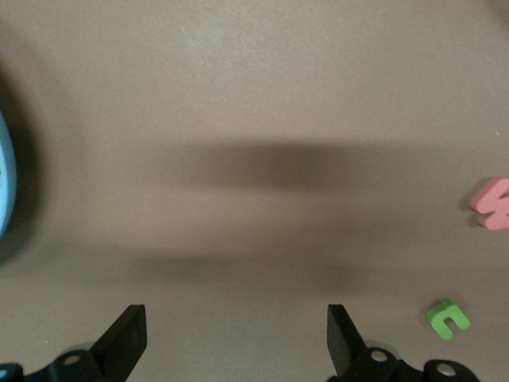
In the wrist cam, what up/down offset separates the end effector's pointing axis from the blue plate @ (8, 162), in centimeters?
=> 7.9 cm up
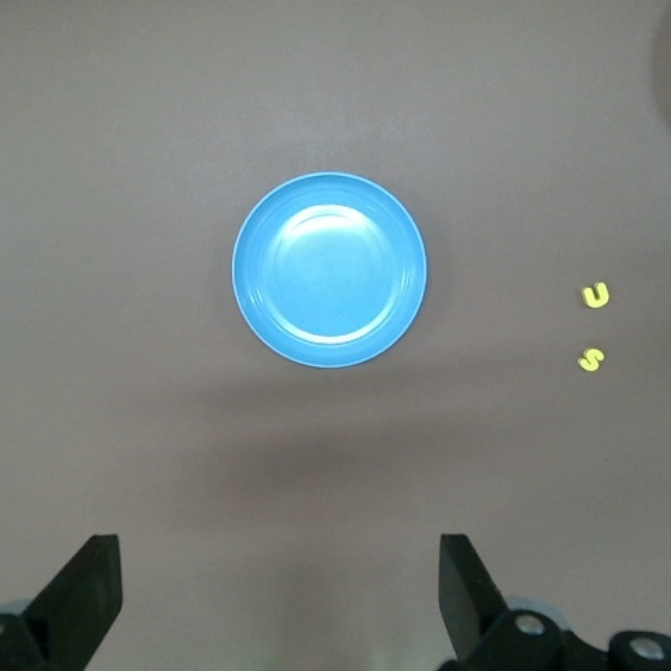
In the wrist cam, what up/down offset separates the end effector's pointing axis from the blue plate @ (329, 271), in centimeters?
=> 9.9 cm up
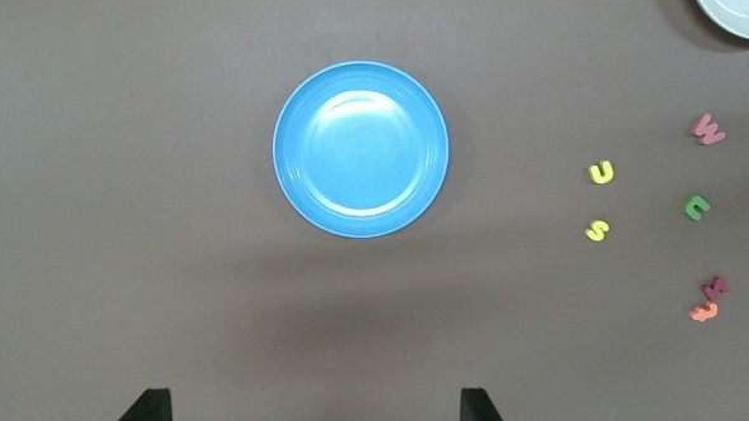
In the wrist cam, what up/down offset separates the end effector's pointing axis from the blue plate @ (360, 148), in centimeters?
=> 10.2 cm up
